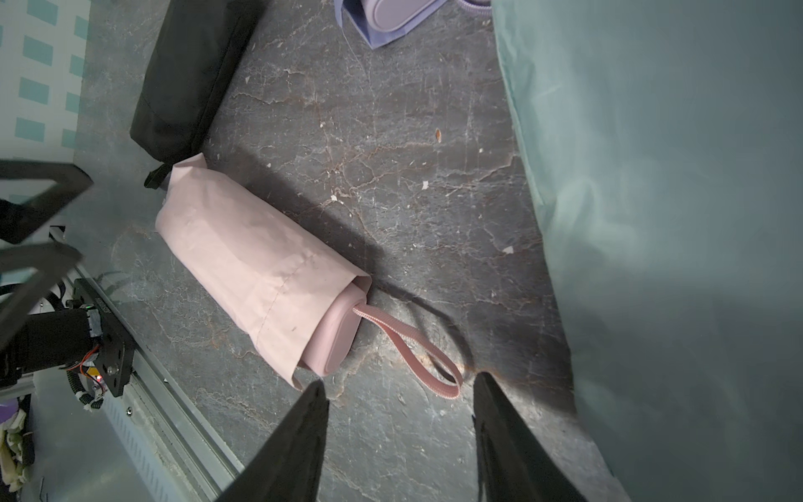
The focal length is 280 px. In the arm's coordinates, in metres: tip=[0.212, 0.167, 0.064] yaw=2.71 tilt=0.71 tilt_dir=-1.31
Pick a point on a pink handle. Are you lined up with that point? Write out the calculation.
Pink handle: at (369, 312)
Where the gripper would land if lowered straight down: (446, 358)
Offset right in the picture ≈ -0.035 m
Offset up in the picture ≈ 0.020 m
Picture right, in the arm's axes = (cos(yaw), sin(yaw)) = (cos(2.71), sin(2.71)) = (-0.908, 0.418)
Picture up, in the arm's axes = (-sin(yaw), cos(yaw)) = (-0.418, -0.908)
Move = offset right × picture right + offset up × picture up = -0.035 × (-0.908, 0.418) + 0.020 × (-0.418, -0.908) = (0.023, -0.033) m
Target = tip + move = (0.212, 0.167) + (0.023, -0.033) = (0.235, 0.134) m
Distance to move = √(0.023² + (-0.033)²) = 0.040 m
Lined up (within 0.02 m)? 0.040 ≥ 0.02, so no
